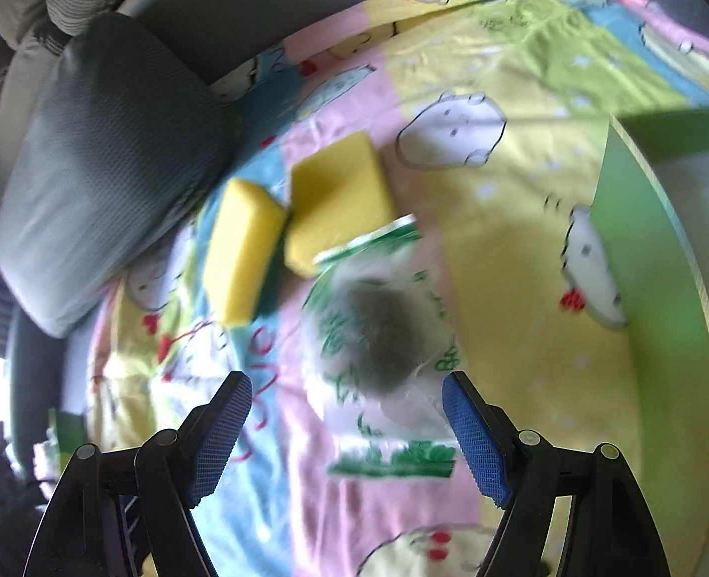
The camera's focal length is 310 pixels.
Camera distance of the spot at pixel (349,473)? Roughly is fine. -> The spot at pixel (349,473) sits about 14 centimeters away.
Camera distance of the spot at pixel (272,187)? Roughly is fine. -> The spot at pixel (272,187) sits about 26 centimeters away.
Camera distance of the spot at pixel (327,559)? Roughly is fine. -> The spot at pixel (327,559) sits about 13 centimeters away.
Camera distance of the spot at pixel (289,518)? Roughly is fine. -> The spot at pixel (289,518) sits about 15 centimeters away.
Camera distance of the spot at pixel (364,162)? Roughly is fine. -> The spot at pixel (364,162) sits about 17 centimeters away.
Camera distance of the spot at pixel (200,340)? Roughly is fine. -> The spot at pixel (200,340) sits about 24 centimeters away.
